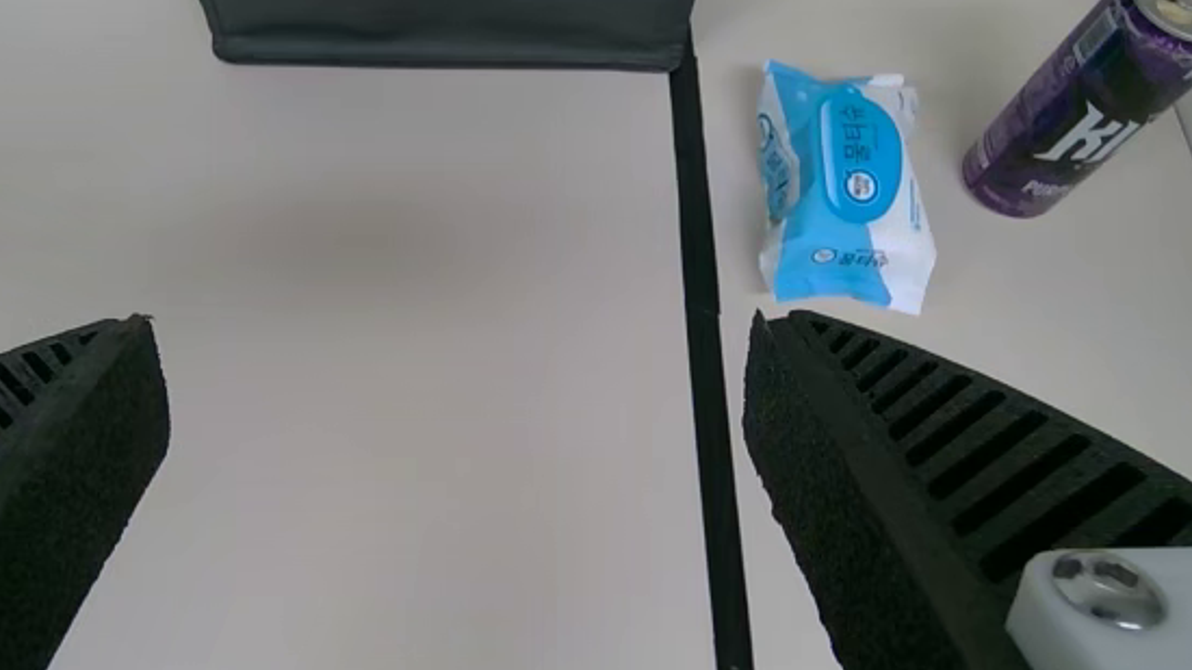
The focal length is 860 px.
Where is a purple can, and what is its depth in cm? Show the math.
Location: (1078, 113)
Endpoints: (1058, 47), (1146, 125)
Size in the image = √((1146 − 1058)² + (125 − 47)²) = 118 px
True size ≈ 5.5 cm
Distance from the camera = focal length × true size ÷ size in the image = 860 × 5.5 ÷ 118 = 40.1 cm
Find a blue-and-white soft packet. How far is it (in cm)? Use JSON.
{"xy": [844, 187], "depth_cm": 43.8}
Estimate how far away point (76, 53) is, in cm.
53.6
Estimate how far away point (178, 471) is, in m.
0.425
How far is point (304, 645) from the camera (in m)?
0.393
